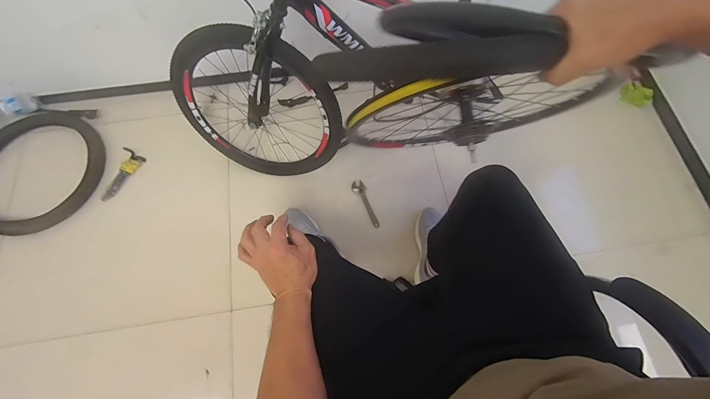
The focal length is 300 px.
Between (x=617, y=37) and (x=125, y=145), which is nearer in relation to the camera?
(x=617, y=37)

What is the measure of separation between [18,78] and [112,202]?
23.12 inches

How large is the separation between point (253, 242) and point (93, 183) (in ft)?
3.42

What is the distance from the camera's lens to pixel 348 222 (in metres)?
1.11

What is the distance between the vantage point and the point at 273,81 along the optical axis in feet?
4.27

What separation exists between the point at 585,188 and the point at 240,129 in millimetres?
1433

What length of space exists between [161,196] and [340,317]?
3.677 ft

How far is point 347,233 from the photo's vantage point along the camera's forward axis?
3.607 ft

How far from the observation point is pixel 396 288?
1.02 metres

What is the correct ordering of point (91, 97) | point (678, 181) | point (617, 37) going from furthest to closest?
point (91, 97), point (678, 181), point (617, 37)

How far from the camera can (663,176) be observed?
110.4cm

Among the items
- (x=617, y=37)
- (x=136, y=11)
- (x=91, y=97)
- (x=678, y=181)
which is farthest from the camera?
(x=91, y=97)

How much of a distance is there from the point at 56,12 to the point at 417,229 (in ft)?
4.43

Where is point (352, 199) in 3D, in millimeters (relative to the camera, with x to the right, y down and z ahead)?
(-8, -1, 1136)

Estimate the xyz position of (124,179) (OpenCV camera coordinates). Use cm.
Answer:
(-89.2, -7.7, 117.8)

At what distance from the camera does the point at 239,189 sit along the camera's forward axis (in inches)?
42.86

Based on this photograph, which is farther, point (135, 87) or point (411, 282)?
point (135, 87)

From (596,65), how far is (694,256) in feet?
4.08

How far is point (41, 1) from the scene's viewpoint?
36.10 inches

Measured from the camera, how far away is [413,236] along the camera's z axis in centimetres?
109.6

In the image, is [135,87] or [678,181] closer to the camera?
[678,181]

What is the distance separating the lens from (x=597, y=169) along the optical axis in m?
1.23

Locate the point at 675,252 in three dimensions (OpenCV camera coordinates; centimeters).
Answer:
(115.2, 19.2, 109.3)
